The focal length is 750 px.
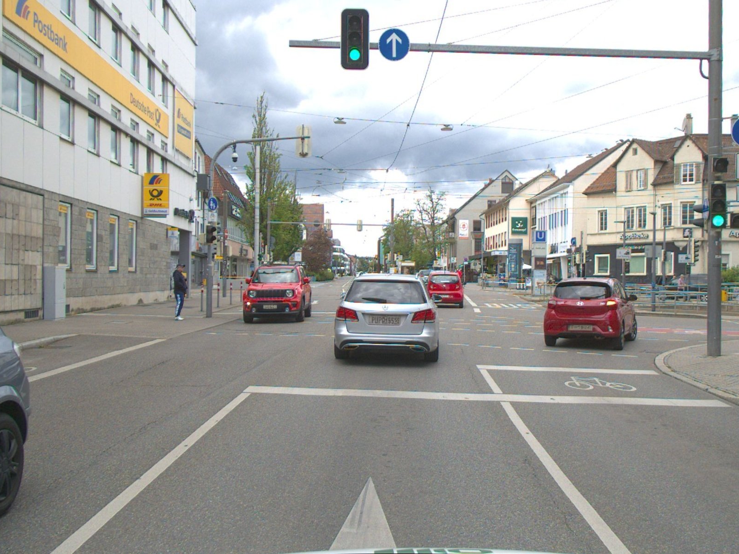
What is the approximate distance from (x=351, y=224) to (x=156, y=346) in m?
53.4

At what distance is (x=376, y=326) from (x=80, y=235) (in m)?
15.4

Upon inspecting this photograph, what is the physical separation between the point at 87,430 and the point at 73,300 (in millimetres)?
17620

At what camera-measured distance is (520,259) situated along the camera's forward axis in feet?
244

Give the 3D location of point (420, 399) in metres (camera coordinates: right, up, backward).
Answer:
(0.62, -1.43, -9.17)

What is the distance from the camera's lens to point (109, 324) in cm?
2079

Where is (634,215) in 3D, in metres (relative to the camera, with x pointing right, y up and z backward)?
(22.89, 5.09, -63.60)

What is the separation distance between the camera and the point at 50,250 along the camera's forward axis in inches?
853

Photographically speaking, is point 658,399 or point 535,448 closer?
point 535,448

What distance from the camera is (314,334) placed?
711 inches

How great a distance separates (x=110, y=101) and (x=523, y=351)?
18466mm

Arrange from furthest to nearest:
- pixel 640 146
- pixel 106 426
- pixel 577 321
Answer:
pixel 640 146, pixel 577 321, pixel 106 426

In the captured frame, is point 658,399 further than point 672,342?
No

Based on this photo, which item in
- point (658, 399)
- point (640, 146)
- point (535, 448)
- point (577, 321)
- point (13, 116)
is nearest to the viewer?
point (535, 448)

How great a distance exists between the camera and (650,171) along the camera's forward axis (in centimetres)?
6230

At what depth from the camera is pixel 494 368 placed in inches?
487

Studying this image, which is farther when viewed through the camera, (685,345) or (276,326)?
(276,326)

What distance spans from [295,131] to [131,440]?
18.4 m

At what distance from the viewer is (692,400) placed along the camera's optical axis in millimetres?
9523

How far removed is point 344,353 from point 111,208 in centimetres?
1765

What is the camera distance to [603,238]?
6690 cm

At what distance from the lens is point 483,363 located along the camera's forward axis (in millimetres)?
12906

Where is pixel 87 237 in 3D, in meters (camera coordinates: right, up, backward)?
(-9.19, 1.21, -24.71)
